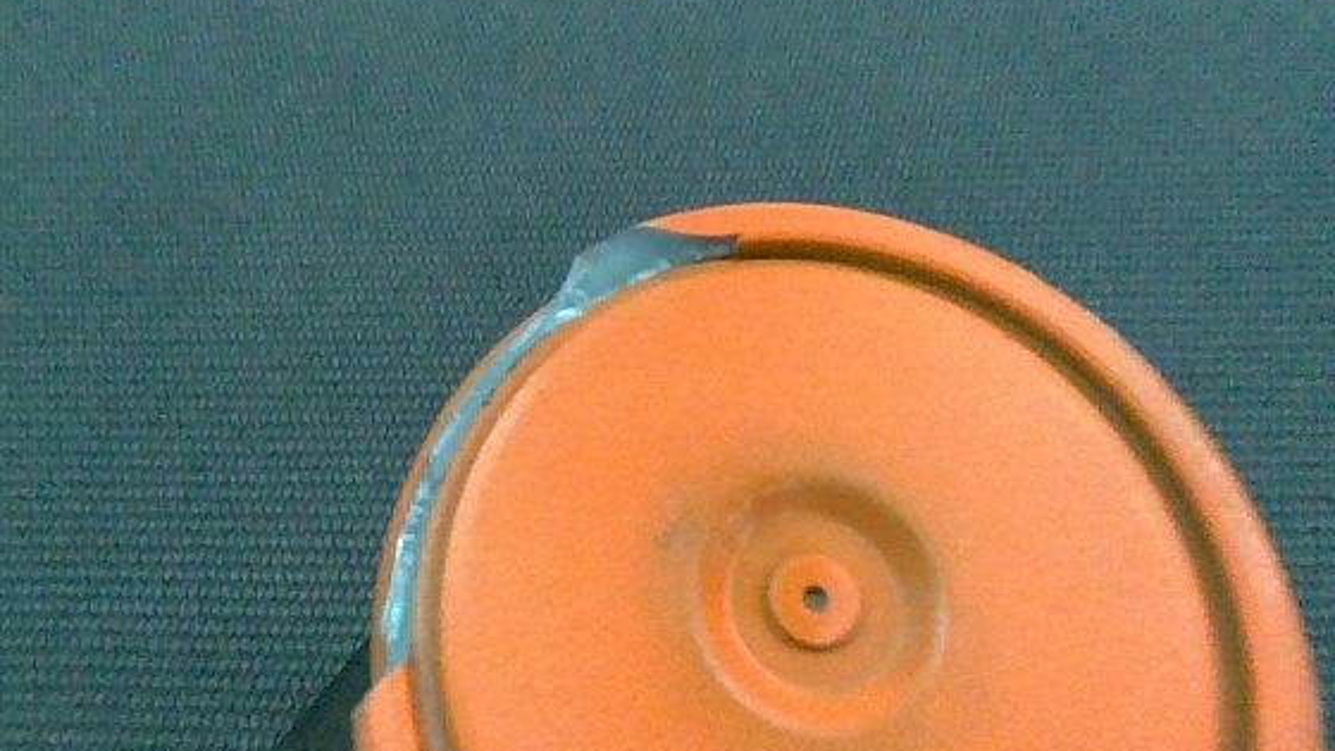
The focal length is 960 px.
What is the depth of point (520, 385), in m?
0.065
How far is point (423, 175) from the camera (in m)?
0.172
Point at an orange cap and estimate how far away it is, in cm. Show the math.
Position in the image: (837, 575)
Edges: (389, 543), (1269, 543)
Apparent size = 1269 - 389 = 880 px
Real size ≈ 5.7 cm
Depth = focal length * real size / apparent size = 960 * 5.7 / 880 = 6.2 cm
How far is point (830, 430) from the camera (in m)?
0.063
